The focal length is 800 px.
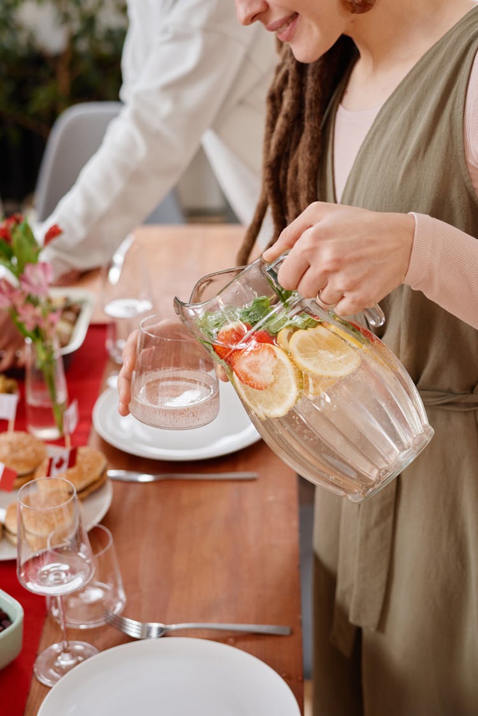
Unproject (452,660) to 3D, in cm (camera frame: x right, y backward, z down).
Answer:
(32, -119, 45)

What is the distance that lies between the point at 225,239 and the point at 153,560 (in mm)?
1580

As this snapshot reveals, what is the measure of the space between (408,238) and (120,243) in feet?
4.11

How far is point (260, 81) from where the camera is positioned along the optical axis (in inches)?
73.9

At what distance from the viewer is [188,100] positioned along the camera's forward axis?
181 cm

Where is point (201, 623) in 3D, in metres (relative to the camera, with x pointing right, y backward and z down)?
(-0.05, -1.05, 0.35)

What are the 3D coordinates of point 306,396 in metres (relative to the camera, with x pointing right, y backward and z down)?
(0.07, -0.79, 0.04)

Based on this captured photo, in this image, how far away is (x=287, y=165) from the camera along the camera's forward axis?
49.1 inches

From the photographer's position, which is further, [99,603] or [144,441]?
[144,441]

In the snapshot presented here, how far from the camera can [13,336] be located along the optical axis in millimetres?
1691

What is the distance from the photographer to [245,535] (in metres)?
1.24

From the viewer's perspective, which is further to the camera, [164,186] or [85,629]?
[164,186]

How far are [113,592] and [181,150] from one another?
1126 mm

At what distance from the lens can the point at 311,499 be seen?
6.73 ft

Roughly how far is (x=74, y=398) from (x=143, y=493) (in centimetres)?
40

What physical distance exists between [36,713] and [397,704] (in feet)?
1.94

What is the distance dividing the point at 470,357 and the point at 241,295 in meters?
0.38

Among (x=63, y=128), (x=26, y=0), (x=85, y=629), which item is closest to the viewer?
(x=85, y=629)

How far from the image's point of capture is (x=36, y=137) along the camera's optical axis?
5.43 m

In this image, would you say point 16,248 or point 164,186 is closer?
point 16,248

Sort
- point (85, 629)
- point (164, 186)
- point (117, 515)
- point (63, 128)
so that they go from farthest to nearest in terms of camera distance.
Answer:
point (63, 128)
point (164, 186)
point (117, 515)
point (85, 629)

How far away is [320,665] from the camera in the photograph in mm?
1433

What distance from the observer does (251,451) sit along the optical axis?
1464mm
